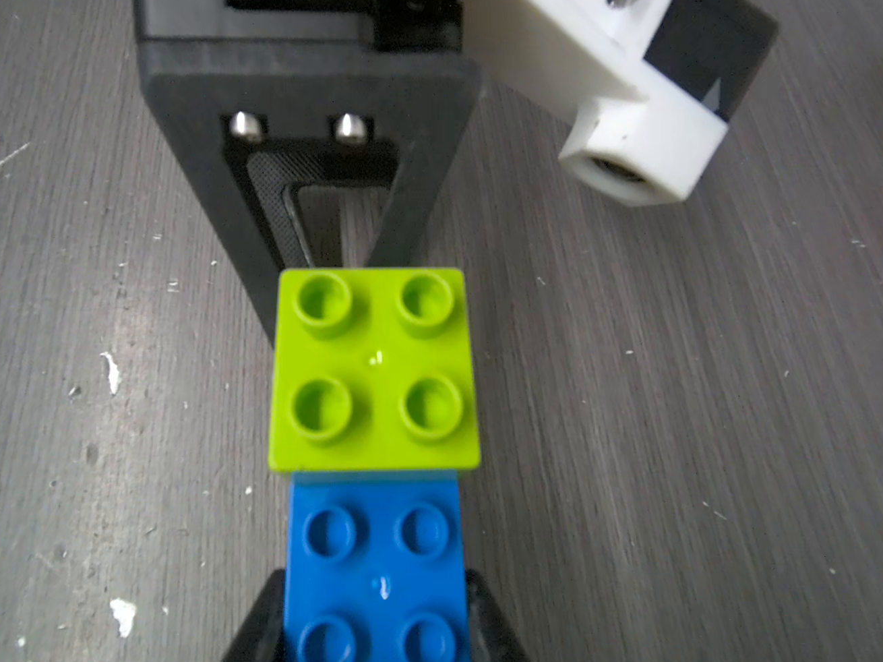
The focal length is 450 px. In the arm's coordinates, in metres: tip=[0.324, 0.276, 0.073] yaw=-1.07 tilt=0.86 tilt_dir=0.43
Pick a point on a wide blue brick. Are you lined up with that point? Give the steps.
Wide blue brick: pixel (377, 591)
Where the gripper would land if lowered vertically: (393, 592)
Gap right in the picture ≈ -0.005 m
Gap up in the picture ≈ 0.002 m
Picture right, in the arm's axes = (cos(yaw), sin(yaw)) = (cos(-1.07), sin(-1.07)) = (0.480, -0.877)
Picture up, in the arm's axes = (-sin(yaw), cos(yaw)) = (0.877, 0.480)
Move = gap right × picture right + gap up × picture up = -0.005 × (0.480, -0.877) + 0.002 × (0.877, 0.480) = (-0.001, 0.005) m
Target = tip + move = (0.324, 0.276) + (-0.001, 0.005) = (0.323, 0.281) m
Length of the move = √((-0.001)² + 0.005²) = 0.005 m
Lined up (within 0.02 m)? 0.005 < 0.02, so yes
